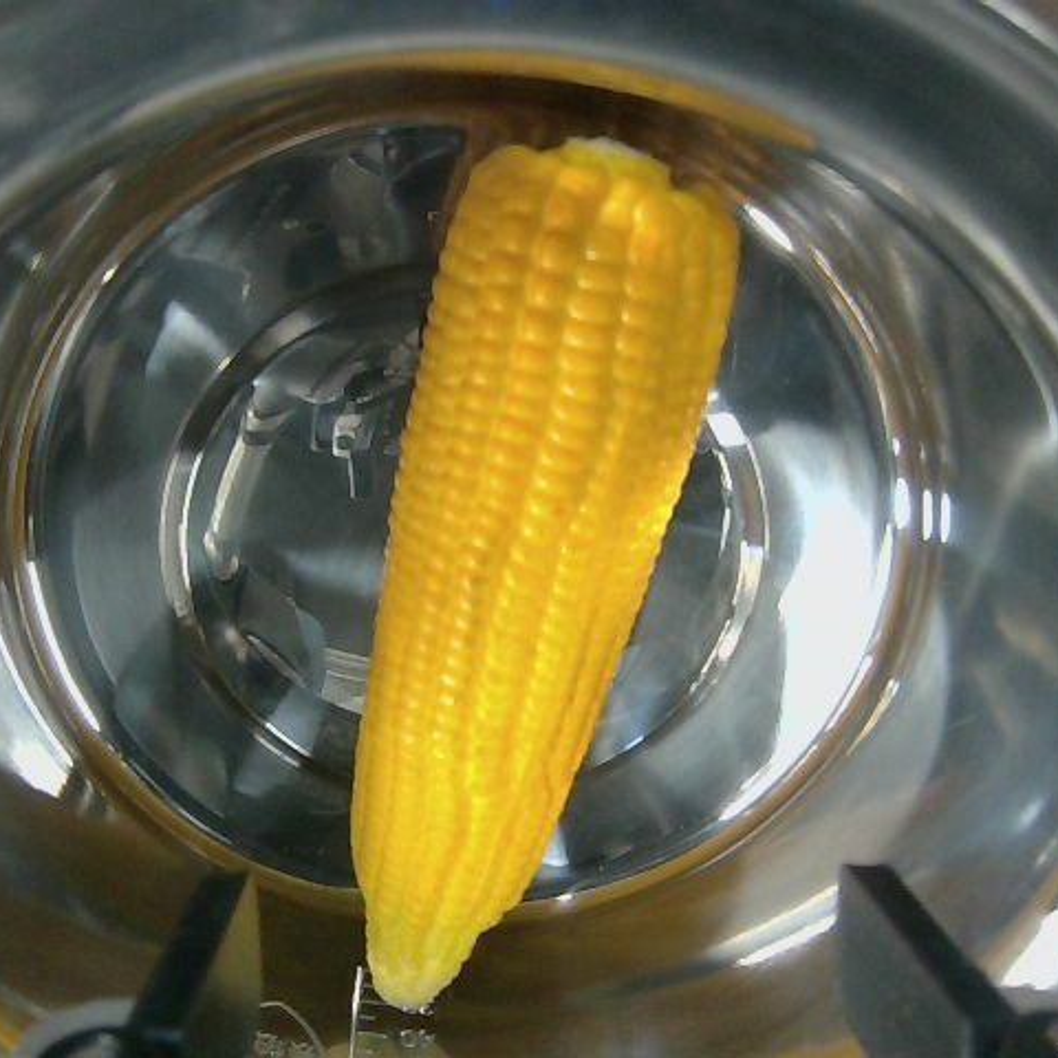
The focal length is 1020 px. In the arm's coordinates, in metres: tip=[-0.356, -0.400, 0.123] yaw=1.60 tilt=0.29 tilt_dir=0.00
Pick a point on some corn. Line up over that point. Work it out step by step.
Corn: at (583, 285)
Where the gripper would land: (528, 786)
Offset right in the picture: about 0.007 m
Offset up in the picture: about 0.091 m
Picture right, in the arm's axes = (cos(yaw), sin(yaw)) = (cos(1.60), sin(1.60)) = (-0.029, 1.000)
Picture up, in the arm's axes = (-sin(yaw), cos(yaw)) = (-1.000, -0.029)
Move = offset right * picture right + offset up * picture up = 0.007 * (-0.029, 1.000) + 0.091 * (-1.000, -0.029) = (-0.091, 0.004) m
New position = tip + move = (-0.356, -0.400) + (-0.091, 0.004) = (-0.447, -0.396) m
Length of the move = sqrt((-0.091)^2 + 0.004^2) = 0.091 m
Lined up already (within 0.02 m)? 0.091 >= 0.02, so no
